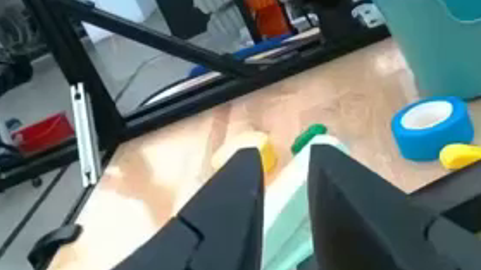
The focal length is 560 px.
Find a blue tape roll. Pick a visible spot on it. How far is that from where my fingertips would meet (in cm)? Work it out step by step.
Where the fingertips would meet: at (282, 166), depth ~ 10.9 cm
Blue tape roll: at (430, 122), depth ~ 45.9 cm
Ahead = object depth - fingertip depth = 45.9 - 10.9 = 35.0 cm
Right of the fingertips ~ 15.5 cm
Down from the fingertips ~ 2.4 cm
Distance = sqrt(ahead**2 + right**2 + down**2) = sqrt(35.0**2 + 15.5**2 + 2.4**2) = 38.4 cm
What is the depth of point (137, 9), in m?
5.114
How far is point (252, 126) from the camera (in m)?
0.664
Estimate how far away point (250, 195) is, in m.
0.082
